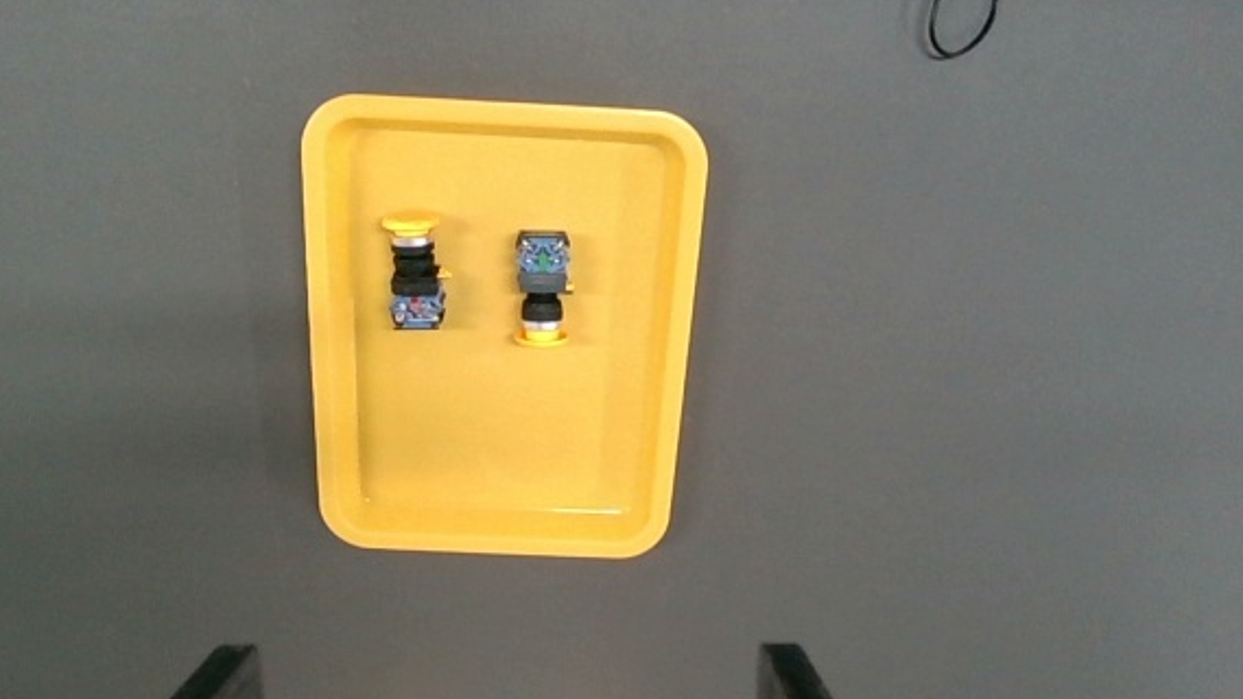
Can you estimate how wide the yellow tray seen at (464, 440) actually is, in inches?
10.5
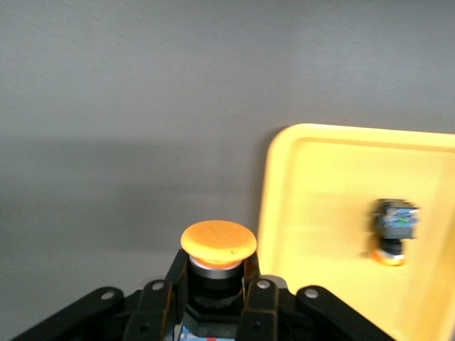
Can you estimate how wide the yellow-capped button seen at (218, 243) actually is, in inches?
1.5
